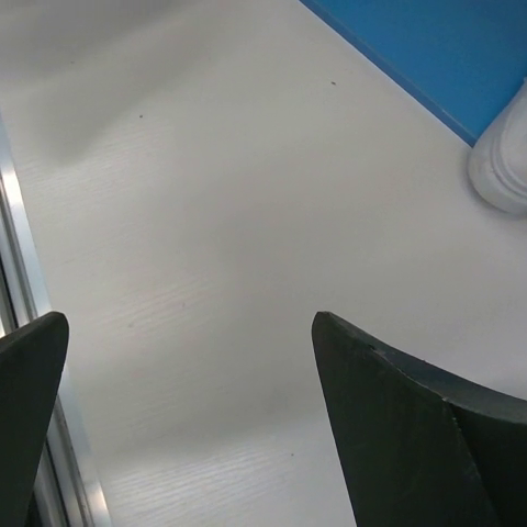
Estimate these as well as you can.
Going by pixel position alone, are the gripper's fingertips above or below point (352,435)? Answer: above
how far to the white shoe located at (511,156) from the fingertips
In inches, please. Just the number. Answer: 11.9
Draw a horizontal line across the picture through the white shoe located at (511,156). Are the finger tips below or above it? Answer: below
